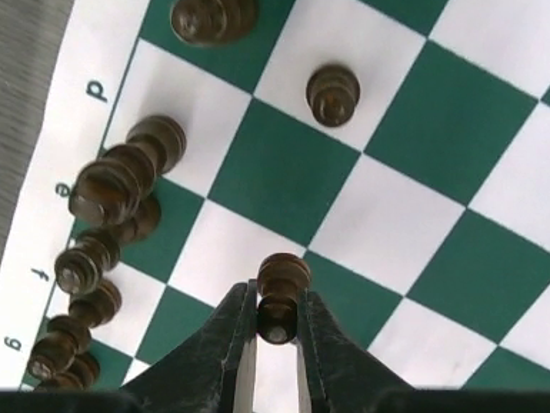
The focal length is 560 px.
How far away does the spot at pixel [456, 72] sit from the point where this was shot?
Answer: 15.7 centimetres, roughly.
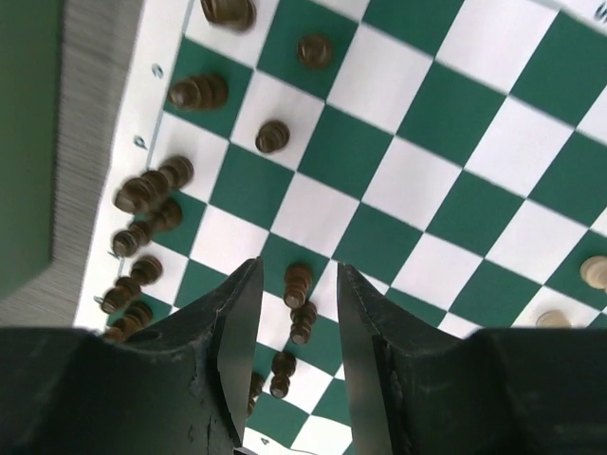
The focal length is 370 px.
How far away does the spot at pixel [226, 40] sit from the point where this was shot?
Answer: 17.1 centimetres, roughly.
